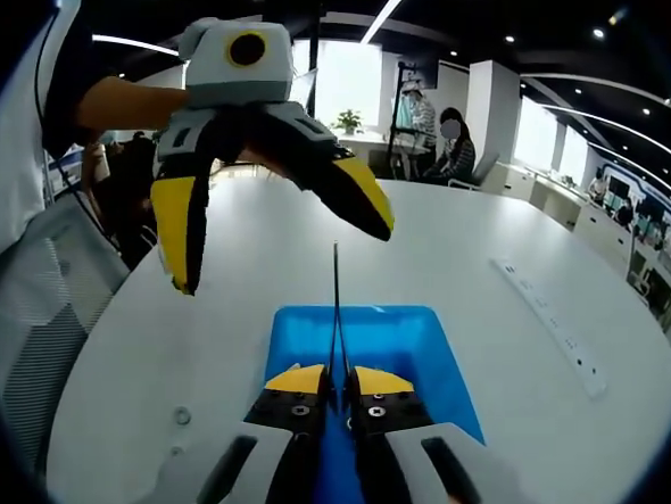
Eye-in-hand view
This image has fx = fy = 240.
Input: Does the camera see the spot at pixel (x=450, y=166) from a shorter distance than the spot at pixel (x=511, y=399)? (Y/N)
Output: N.
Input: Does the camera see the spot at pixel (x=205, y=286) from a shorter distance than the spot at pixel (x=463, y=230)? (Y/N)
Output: Y.
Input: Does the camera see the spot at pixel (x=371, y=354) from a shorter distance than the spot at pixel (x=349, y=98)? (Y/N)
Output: Y.
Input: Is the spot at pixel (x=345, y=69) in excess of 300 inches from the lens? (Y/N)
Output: N.
